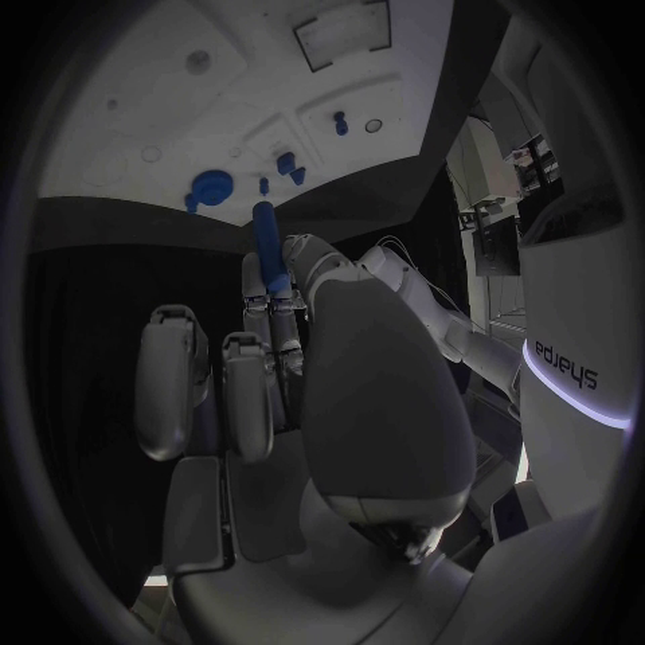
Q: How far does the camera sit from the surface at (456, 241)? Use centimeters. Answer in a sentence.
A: It's roughly 107 cm from the lens.
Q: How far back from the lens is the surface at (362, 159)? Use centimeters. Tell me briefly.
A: 24 cm from the camera.
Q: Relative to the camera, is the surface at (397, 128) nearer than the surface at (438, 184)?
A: Yep
